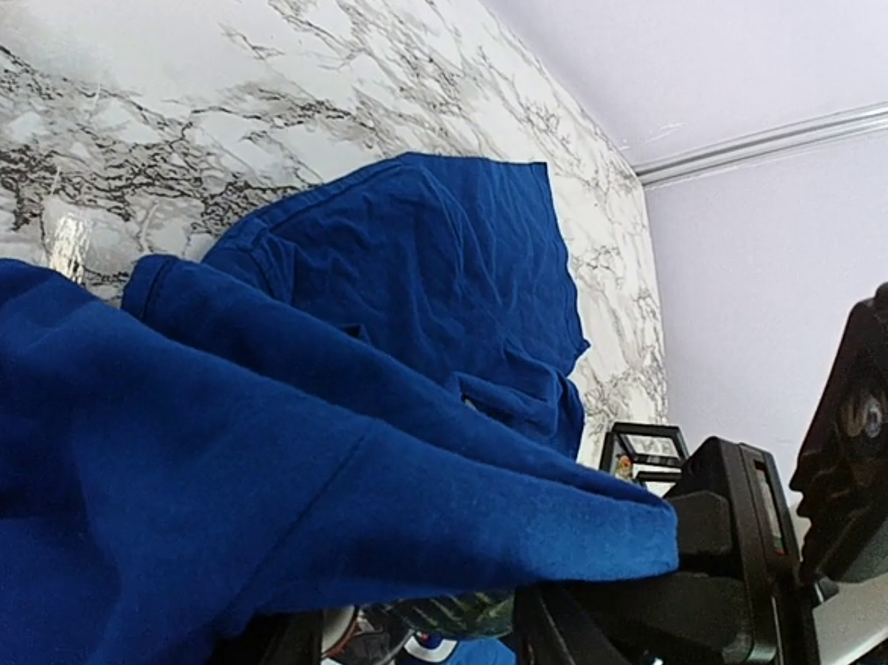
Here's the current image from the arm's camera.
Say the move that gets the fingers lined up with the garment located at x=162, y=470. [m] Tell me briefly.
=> Needs 0.043 m left and 0.031 m up to point at the garment located at x=162, y=470.
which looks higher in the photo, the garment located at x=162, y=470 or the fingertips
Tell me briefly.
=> In the photo, the garment located at x=162, y=470 appears higher than the fingertips.
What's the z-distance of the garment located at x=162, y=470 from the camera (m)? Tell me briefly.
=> Close to 0.077 m.
